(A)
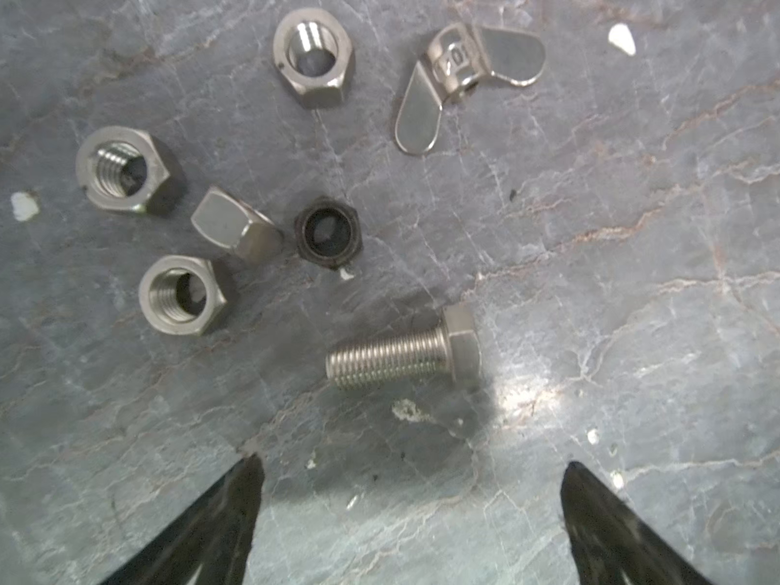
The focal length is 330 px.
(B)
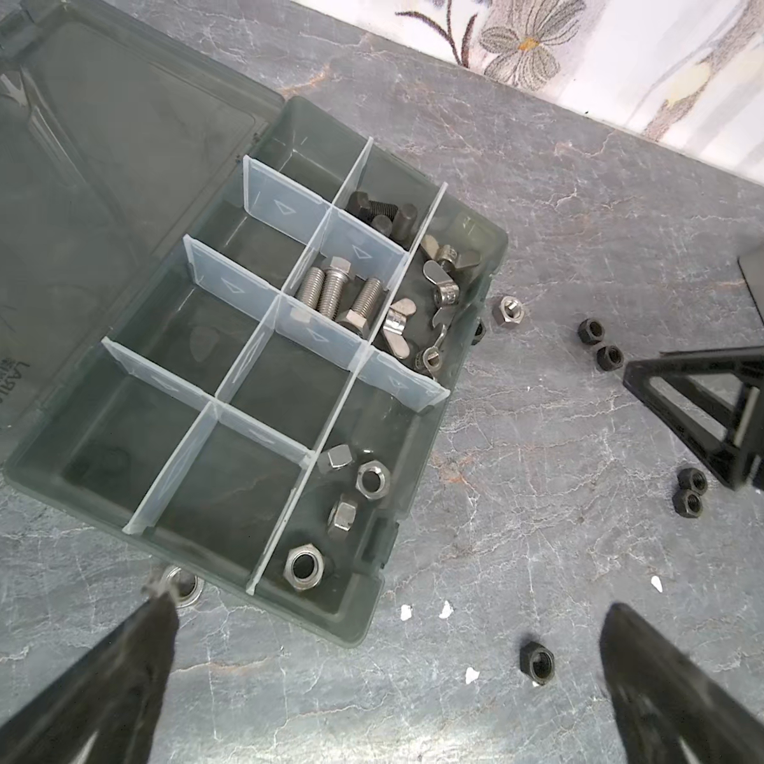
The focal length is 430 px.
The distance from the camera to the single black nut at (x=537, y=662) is 30.3 cm.
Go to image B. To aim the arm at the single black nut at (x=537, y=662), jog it 10.8 cm to the right and 21.7 cm down.
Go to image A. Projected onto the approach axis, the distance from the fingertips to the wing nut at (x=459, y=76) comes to 6.1 cm.
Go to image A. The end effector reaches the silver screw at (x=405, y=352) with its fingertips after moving 0.1 cm to the left, 2.1 cm up and 2.7 cm forward.
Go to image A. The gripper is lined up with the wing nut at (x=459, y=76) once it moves 1.7 cm to the right and 9.8 cm up.
